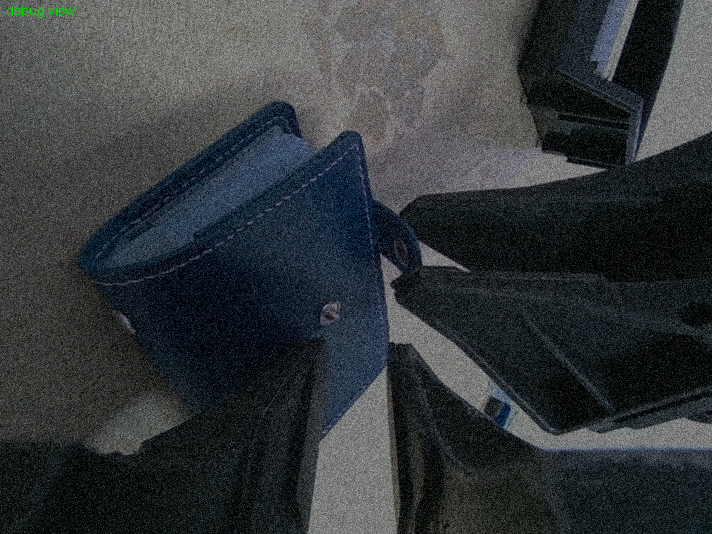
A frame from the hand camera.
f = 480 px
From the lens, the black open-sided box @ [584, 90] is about 0.287 m away.
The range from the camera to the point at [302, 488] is 0.112 m.
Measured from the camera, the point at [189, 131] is 0.120 m away.
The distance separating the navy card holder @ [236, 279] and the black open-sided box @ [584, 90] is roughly 0.266 m.
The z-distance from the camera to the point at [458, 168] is 0.277 m.
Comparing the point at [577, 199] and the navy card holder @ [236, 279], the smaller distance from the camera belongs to the navy card holder @ [236, 279].
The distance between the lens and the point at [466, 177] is 0.294 m.
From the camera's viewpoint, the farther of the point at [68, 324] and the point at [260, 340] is the point at [260, 340].
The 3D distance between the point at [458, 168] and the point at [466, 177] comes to 0.019 m.
